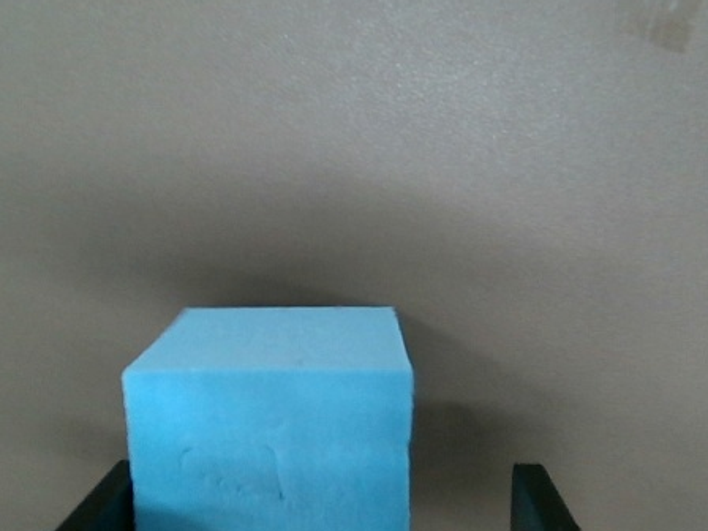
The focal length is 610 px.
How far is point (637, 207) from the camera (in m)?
0.180
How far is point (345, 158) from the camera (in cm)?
17.8
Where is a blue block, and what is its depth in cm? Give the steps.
Location: (269, 414)
Endpoints: (131, 462), (406, 462)
Span in pixels = 406 - 131 = 275 px
Real span ≈ 5.8 cm
Depth = focal length * real span / span in pixels = 610 * 5.8 / 275 = 12.9 cm
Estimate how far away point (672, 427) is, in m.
0.190
